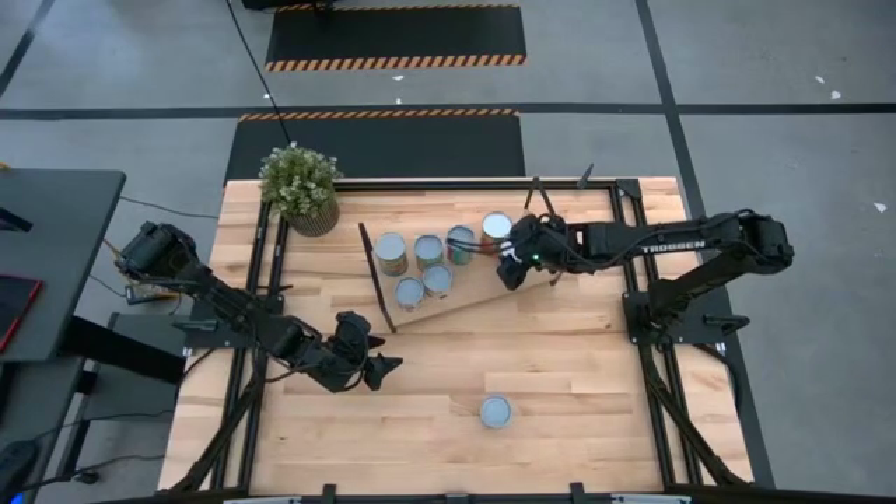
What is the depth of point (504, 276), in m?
0.854
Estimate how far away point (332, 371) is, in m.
0.751
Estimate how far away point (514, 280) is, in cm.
86.3
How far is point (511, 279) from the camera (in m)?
0.860
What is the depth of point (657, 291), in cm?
90.5
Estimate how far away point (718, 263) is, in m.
0.771
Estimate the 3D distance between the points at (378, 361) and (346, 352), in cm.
7.1
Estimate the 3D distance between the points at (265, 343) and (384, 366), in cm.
21.1
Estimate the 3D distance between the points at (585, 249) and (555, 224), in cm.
16.4
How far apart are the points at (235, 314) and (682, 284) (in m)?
0.807
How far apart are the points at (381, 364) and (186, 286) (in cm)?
34.6
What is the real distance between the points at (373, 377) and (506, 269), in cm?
31.9
